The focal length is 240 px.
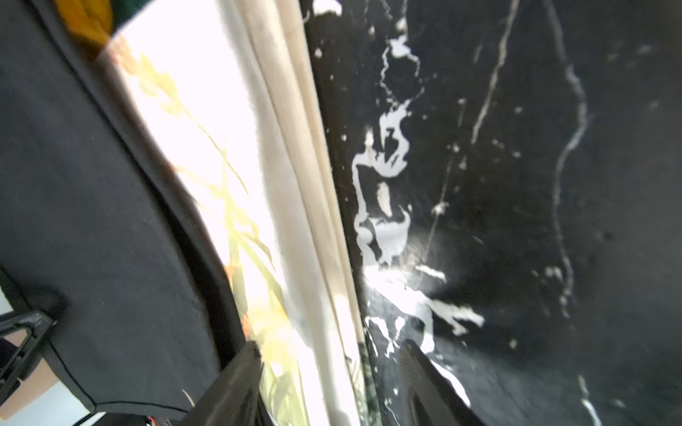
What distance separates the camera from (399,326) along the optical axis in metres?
0.107

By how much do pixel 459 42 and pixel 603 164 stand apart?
0.047 m

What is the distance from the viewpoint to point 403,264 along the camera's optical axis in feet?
0.315

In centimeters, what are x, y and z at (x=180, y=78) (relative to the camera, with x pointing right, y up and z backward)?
(-6.0, 5.1, -9.4)

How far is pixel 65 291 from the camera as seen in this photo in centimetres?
19.9

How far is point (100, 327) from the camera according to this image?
21.5 cm

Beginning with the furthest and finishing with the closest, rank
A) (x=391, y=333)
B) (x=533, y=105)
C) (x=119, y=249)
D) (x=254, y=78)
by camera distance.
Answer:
(x=119, y=249) > (x=391, y=333) > (x=254, y=78) > (x=533, y=105)

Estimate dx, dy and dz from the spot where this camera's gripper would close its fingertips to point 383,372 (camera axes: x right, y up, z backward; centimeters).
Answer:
(2.6, -2.4, -2.7)

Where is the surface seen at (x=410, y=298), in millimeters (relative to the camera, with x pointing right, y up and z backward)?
(33, -32, -100)

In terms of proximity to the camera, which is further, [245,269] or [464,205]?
[245,269]

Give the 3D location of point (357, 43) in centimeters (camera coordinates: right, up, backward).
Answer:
(0.9, 5.2, -7.7)

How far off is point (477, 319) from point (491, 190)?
0.046 m

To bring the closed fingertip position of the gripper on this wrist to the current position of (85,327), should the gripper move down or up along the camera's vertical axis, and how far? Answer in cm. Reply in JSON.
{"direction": "down", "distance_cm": 4.5}

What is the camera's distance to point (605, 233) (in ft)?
0.211

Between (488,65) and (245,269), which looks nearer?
(488,65)

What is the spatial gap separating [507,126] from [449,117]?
1.5 centimetres

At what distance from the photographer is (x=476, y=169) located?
73 millimetres

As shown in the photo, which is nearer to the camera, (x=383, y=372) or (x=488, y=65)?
(x=488, y=65)

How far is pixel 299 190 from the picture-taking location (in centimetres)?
9.6

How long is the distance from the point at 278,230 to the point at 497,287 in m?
0.083

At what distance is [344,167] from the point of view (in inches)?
3.68

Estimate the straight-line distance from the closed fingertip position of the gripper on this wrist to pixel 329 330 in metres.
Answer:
0.018

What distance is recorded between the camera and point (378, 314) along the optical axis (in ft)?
0.363

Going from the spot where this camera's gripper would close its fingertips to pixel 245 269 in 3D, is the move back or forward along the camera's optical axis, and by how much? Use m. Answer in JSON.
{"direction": "forward", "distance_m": 0.029}

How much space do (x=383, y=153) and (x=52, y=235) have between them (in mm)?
221

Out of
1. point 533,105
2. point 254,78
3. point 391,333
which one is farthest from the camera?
point 391,333

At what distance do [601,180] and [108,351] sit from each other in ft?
1.177
